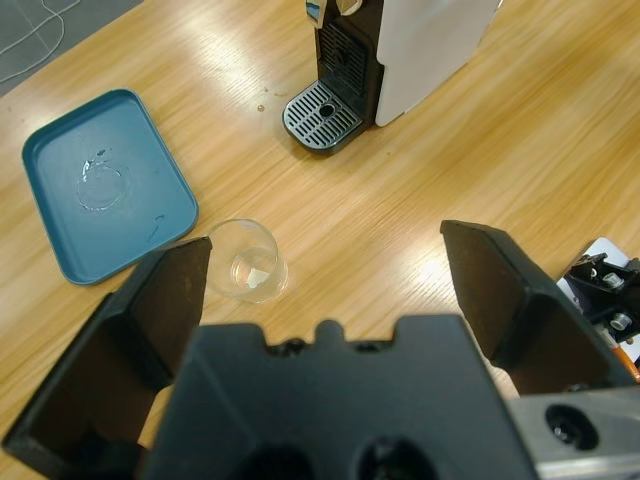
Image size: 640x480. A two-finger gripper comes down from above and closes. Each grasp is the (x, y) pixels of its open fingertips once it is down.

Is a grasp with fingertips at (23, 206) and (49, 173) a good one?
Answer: No

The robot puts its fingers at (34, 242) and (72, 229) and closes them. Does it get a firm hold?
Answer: No

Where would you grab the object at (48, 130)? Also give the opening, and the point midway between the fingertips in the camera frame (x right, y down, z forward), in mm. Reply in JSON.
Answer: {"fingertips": [[37, 221], [55, 211]], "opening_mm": 26, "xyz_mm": [-347, -53, 362]}

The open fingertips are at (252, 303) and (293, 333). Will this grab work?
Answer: No

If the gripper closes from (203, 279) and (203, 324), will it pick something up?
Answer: No

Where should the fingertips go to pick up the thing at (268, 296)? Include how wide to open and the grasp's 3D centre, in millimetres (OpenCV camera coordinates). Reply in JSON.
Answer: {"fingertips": [[248, 279], [256, 311]], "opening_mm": 37, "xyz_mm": [-82, 40, 328]}

